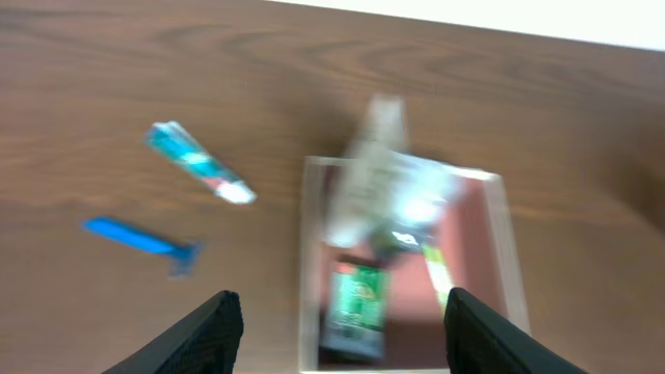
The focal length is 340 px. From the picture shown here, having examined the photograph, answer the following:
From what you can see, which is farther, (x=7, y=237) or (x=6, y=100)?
(x=6, y=100)

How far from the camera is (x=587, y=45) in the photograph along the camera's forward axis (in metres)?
0.608

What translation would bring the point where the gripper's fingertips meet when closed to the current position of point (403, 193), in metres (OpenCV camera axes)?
(0.056, -0.029, 0.176)

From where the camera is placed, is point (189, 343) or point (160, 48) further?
point (160, 48)

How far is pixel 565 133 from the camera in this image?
51.8cm

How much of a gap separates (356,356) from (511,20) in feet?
1.899

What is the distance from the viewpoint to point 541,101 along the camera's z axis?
0.536 m

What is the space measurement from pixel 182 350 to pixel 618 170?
0.640 m

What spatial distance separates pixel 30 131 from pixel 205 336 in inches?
18.26

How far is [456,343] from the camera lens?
8.6 cm

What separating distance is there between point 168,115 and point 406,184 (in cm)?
32.3

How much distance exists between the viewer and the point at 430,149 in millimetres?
467

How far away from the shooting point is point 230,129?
42.9cm

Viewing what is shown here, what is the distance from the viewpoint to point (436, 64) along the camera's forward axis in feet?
1.738

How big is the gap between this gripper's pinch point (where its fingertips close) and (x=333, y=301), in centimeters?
28.2

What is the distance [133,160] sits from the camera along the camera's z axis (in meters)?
0.393

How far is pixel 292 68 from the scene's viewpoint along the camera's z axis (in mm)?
482

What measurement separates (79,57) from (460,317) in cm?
54.5

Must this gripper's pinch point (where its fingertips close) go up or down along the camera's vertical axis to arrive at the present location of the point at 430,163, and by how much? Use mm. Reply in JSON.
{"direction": "up", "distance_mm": 52}

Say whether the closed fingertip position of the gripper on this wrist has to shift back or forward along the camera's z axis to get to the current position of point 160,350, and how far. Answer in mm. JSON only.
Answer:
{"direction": "back", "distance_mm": 34}

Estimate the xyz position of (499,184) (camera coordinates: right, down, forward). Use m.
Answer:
(0.225, -0.005, 0.462)

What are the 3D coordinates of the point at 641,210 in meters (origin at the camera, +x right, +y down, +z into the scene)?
(0.444, 0.033, 0.484)

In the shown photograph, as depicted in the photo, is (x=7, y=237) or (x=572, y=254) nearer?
(x=7, y=237)

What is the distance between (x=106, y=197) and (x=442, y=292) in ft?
1.292

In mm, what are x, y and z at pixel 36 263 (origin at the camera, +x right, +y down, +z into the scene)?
(-301, 76, 337)

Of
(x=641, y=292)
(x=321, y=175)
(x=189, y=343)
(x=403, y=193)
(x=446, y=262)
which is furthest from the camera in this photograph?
(x=641, y=292)

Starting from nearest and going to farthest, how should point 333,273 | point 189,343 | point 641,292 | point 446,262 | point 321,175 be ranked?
1. point 189,343
2. point 321,175
3. point 333,273
4. point 446,262
5. point 641,292
